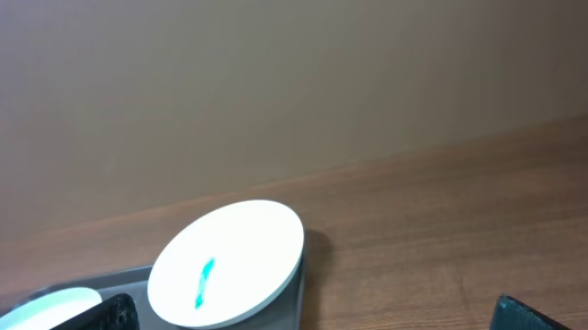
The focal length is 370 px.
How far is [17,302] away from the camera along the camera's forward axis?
0.525 meters

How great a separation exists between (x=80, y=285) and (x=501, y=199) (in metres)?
0.548

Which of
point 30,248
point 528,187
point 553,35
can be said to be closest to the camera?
point 528,187

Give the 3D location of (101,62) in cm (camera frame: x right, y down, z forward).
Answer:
(-29.7, -15.8, 59.0)

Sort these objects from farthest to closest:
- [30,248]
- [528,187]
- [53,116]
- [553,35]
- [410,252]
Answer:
[30,248], [53,116], [553,35], [528,187], [410,252]

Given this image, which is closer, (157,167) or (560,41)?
(560,41)

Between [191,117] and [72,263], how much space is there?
0.967 feet

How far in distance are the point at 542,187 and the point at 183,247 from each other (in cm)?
43.7

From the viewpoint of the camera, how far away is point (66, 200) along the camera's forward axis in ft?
2.327

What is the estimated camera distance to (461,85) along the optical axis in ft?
1.790

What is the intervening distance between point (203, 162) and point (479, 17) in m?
0.482

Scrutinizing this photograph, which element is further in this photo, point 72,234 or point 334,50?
point 72,234

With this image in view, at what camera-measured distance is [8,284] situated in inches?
23.04

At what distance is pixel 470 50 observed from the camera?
0.524m

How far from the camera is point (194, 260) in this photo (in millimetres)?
451

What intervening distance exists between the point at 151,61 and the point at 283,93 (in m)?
0.207

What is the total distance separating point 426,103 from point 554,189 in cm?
22.4

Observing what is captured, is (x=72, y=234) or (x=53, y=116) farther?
(x=72, y=234)

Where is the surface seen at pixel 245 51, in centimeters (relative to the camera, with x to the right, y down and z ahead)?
(-7.1, -16.9, 55.9)

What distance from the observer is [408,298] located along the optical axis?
0.322 m

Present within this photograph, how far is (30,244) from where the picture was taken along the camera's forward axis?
707mm

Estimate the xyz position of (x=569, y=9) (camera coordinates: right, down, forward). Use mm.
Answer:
(379, -214, 488)

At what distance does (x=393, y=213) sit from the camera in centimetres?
45.2
